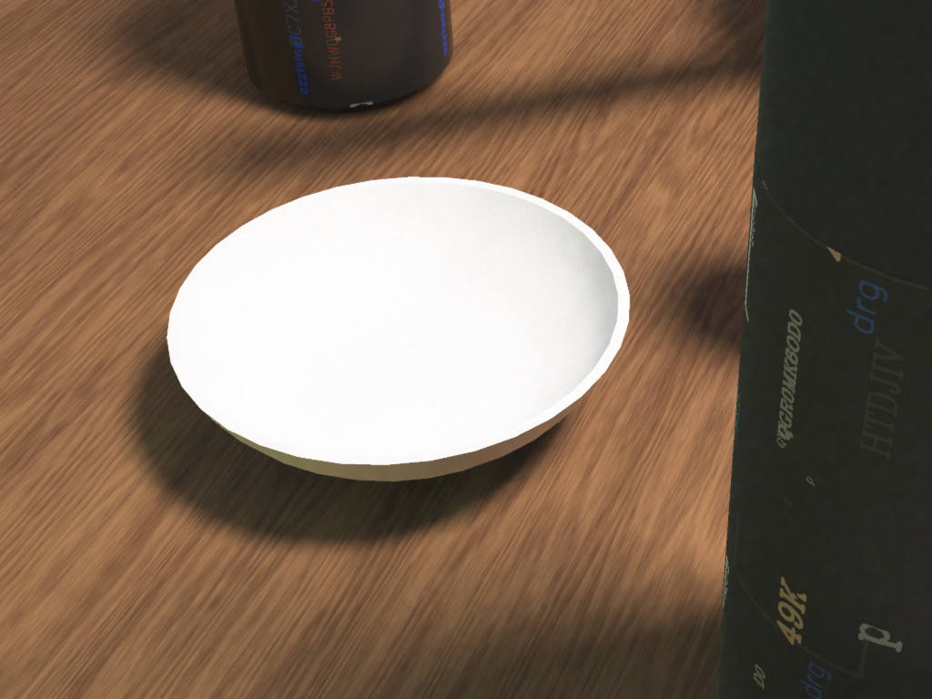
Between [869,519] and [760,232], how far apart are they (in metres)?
0.051

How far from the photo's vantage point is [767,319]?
251 mm

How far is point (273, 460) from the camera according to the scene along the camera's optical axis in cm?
41.8

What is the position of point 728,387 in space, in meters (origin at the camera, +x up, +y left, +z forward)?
(-0.011, -0.074, 0.430)

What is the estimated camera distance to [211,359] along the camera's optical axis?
1.388ft

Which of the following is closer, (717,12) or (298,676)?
(298,676)

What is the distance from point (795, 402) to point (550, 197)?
0.266m

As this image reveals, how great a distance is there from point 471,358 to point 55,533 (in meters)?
0.125

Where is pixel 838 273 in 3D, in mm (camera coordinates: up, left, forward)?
(11, -56, 228)

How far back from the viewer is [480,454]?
375mm

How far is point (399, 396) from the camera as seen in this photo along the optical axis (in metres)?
0.429

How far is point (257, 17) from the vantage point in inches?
21.26

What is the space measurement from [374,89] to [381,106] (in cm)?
1.1

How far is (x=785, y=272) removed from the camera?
0.240m

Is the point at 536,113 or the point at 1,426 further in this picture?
the point at 536,113

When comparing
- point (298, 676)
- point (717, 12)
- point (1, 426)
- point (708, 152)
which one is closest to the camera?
point (298, 676)

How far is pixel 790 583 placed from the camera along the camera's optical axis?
27.5cm

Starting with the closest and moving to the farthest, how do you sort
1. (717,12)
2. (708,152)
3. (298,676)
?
1. (298,676)
2. (708,152)
3. (717,12)

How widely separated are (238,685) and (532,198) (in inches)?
6.80

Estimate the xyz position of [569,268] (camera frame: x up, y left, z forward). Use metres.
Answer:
(0.024, -0.030, 0.442)

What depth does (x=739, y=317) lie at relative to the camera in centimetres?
45.4

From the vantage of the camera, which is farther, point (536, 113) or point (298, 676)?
point (536, 113)
